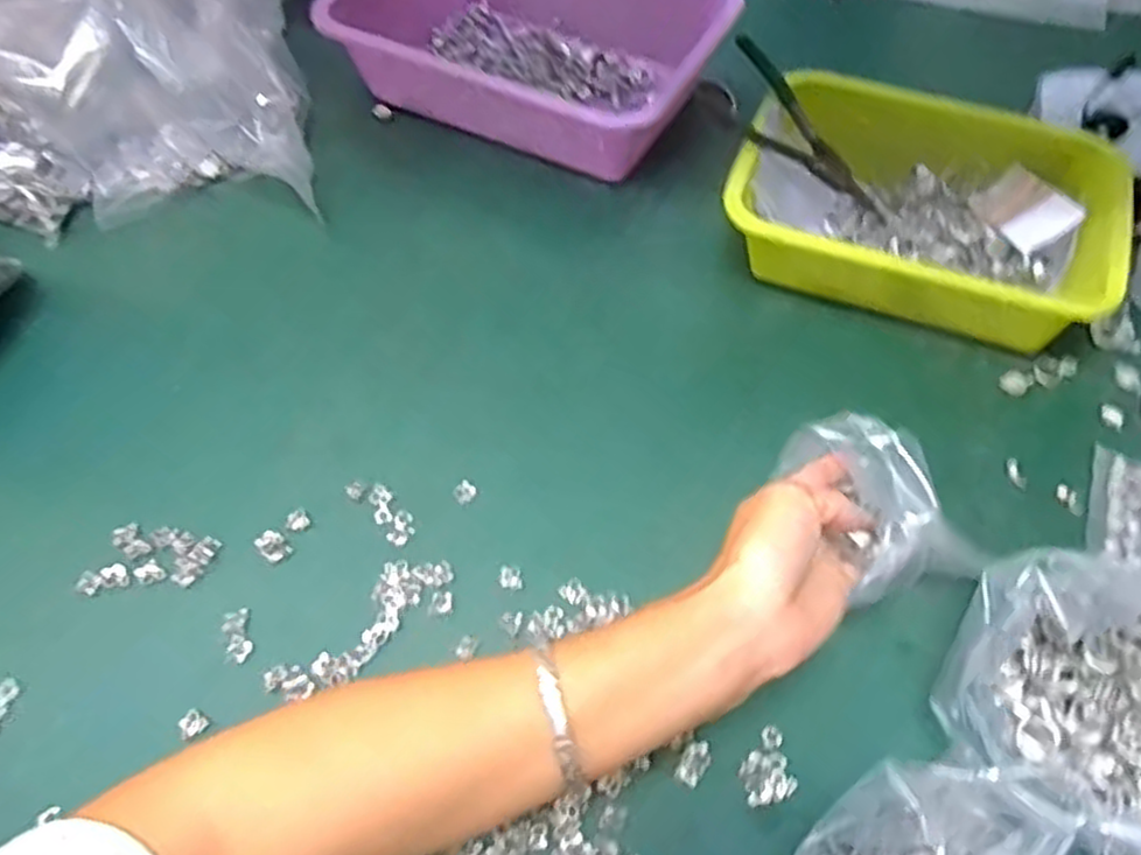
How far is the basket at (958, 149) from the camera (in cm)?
64.2
